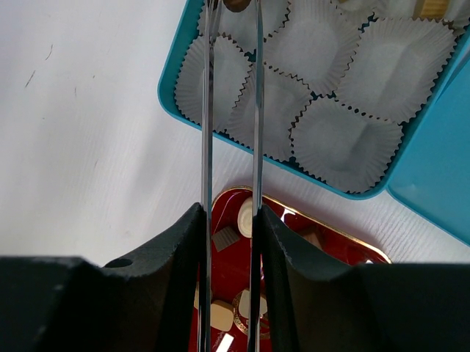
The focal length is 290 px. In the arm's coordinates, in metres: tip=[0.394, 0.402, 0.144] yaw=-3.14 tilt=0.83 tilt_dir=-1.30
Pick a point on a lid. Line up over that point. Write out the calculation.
Lid: pixel (429, 180)
Spot straight below the gripper: (269, 185)
Error right in the picture ≈ 0.129 m
Error up in the picture ≈ 0.010 m
Picture right, in the arm's axes = (cos(yaw), sin(yaw)) = (cos(-3.14), sin(-3.14)) = (-1.000, -0.002)
Picture up, in the arm's axes = (-sin(yaw), cos(yaw)) = (0.002, -1.000)
Move = error right × picture right + error up × picture up = 0.129 × (-1.000, -0.002) + 0.010 × (0.002, -1.000) = (-0.129, -0.010) m
New position = tip + move = (0.394, 0.402) + (-0.129, -0.010) = (0.265, 0.392) m
Distance to move = √((-0.129)² + (-0.010)²) = 0.129 m
Already lined up (within 0.02 m)? 0.129 ≥ 0.02, so no
